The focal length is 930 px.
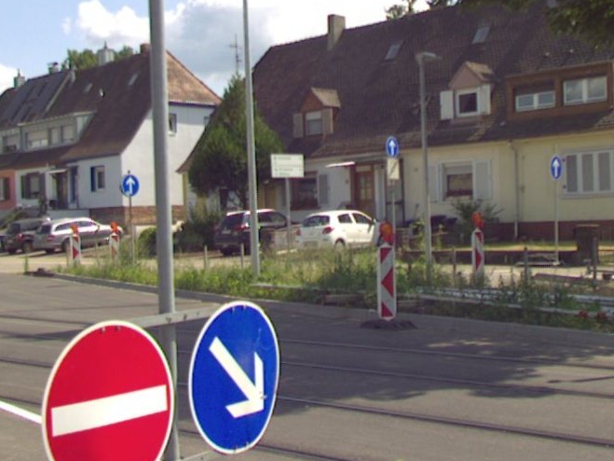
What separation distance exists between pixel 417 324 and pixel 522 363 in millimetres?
4069

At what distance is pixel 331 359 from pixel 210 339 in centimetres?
244

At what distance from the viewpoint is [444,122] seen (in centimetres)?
3442

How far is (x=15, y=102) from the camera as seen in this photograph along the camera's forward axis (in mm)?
61246

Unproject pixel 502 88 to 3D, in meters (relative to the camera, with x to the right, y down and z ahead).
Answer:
(6.98, -4.97, 33.72)

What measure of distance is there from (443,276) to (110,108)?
37543 millimetres

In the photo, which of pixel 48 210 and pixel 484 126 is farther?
pixel 48 210

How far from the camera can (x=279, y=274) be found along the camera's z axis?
765 inches

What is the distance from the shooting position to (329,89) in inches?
1593

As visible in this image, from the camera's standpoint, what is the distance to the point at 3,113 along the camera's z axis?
62617 millimetres

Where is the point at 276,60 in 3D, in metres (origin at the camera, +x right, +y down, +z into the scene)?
(-1.52, -8.06, 45.17)

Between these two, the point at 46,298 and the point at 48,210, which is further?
the point at 48,210

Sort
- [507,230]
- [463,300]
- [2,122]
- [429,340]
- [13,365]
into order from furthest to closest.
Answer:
[2,122] > [507,230] > [463,300] > [429,340] > [13,365]

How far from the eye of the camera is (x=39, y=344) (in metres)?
12.2

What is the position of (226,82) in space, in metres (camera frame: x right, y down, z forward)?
(-3.34, -5.99, 38.50)

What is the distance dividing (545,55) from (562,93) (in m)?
2.55

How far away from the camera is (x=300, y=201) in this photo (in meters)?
38.5

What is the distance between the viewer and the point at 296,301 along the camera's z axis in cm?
1670

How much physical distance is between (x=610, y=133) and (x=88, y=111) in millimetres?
32960

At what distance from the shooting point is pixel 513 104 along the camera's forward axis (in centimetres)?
3240

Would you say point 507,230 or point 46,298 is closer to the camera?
point 46,298

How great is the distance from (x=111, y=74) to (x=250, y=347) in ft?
151

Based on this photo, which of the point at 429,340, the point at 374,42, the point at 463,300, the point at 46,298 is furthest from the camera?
the point at 374,42
